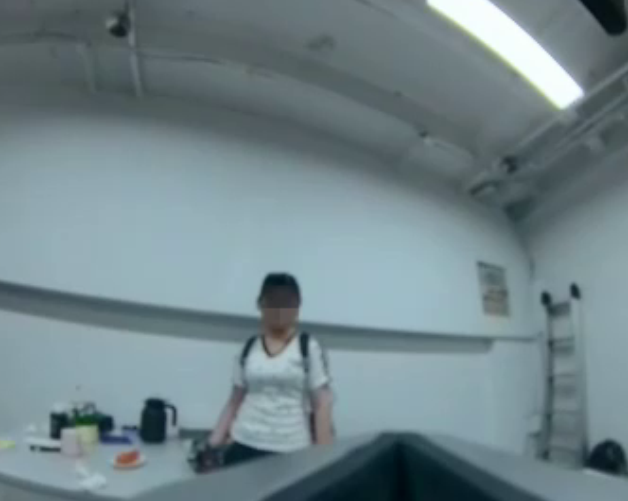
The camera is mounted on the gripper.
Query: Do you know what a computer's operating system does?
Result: It manages the computer's hardware and lets other programs run on it.
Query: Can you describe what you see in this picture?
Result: A person in a white patterned shirt and dark cap stands behind a table with various items on it, in a white-walled room with a ladder on the right.
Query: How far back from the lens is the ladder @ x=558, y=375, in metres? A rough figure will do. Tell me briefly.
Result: 2.0 m.
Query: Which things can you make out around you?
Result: Person, table, dark jug, small plate, ladder, wall poster, ceiling light
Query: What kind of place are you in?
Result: You are in a plain indoor room with white walls and exposed pipes along the ceiling.
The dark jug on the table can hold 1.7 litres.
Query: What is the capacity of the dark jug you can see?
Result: 1.7 litres
